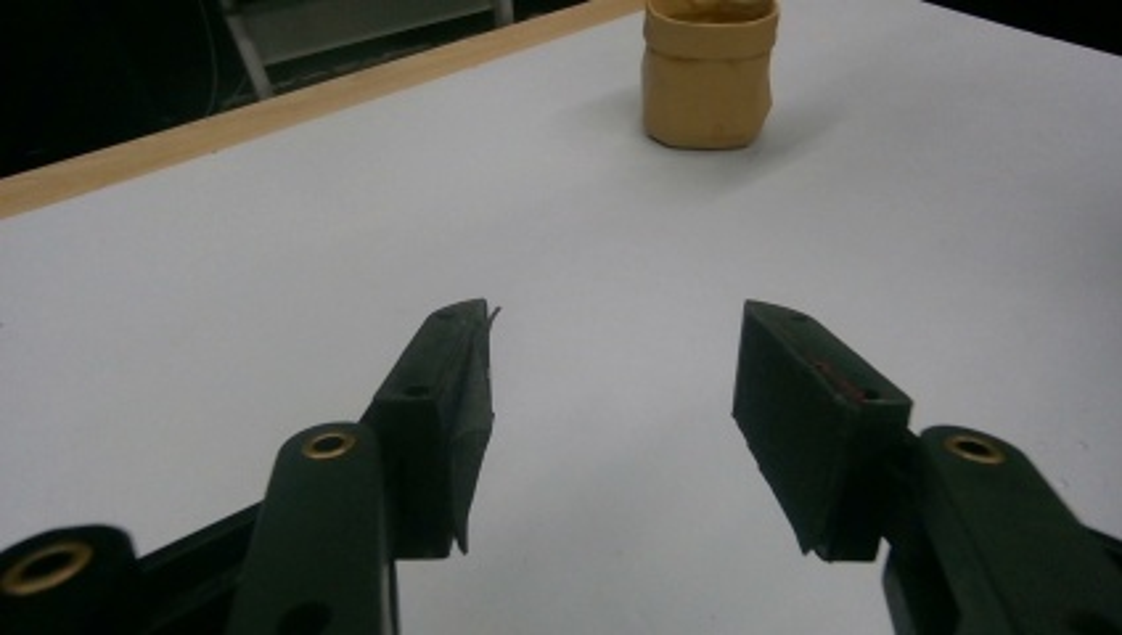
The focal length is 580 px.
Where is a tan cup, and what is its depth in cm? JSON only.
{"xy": [710, 38], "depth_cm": 31.2}
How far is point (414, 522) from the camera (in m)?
0.078
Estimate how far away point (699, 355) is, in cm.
25.4
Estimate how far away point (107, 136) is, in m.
1.351
